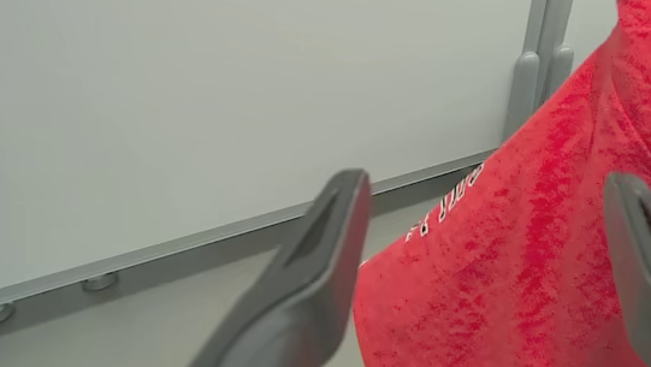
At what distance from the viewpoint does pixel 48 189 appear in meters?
0.624

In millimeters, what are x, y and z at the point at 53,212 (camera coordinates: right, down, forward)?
(-256, 27, 639)

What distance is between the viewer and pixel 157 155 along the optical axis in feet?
2.129

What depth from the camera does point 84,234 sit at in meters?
0.666

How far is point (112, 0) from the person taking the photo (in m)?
0.549

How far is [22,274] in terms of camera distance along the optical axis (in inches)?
26.12

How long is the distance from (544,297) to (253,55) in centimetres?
52.9

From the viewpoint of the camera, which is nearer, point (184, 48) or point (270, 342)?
point (270, 342)

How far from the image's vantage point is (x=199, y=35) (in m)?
0.594

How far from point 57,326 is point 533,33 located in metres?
0.678

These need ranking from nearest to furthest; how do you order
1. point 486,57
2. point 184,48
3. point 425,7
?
point 184,48
point 425,7
point 486,57

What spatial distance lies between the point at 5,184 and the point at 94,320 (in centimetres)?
19.5

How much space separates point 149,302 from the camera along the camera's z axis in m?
0.742

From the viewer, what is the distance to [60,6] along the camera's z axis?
0.537 metres

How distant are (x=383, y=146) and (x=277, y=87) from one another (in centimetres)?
17.5

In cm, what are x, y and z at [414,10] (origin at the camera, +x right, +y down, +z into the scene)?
(10.3, -20.2, 67.0)

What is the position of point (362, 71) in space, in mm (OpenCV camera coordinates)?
(45, -132, 691)

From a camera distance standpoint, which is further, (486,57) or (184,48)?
(486,57)

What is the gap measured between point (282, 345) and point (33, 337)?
2.352 feet

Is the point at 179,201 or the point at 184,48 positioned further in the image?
the point at 179,201

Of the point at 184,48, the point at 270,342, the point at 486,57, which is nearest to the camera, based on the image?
the point at 270,342

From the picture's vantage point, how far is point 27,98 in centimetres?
56.7

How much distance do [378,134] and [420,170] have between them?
10.5cm
